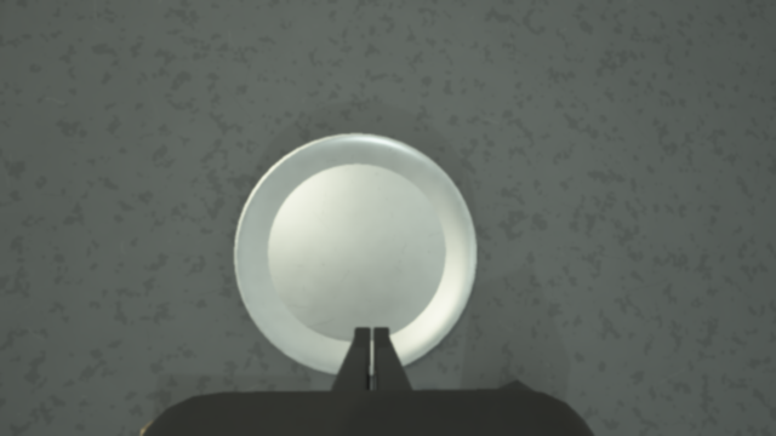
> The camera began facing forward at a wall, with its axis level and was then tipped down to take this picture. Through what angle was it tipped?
80°
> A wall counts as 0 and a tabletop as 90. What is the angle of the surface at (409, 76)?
90°
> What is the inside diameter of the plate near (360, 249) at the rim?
0.160 m
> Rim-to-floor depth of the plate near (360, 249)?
0.009 m
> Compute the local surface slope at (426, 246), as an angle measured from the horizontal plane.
0°
